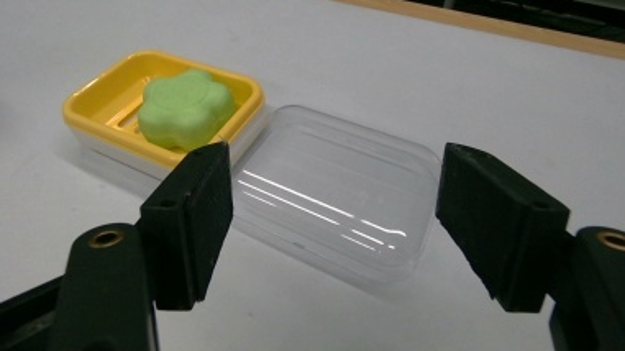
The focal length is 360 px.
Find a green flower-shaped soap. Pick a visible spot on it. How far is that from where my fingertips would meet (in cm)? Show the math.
Where the fingertips would meet: at (332, 174), depth ≈ 11.2 cm
Green flower-shaped soap: at (187, 109), depth ≈ 23.1 cm
Ahead = object depth − fingertip depth = 23.1 − 11.2 = 11.9 cm
Right of the fingertips ≈ -8.4 cm
Down from the fingertips ≈ -3.6 cm
Distance = √(ahead² + right² + down²) = √(11.9² + (-8.4)² + (-3.6)²) = 15.0 cm
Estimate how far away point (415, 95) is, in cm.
30.6
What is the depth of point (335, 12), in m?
0.408
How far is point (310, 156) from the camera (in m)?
0.262
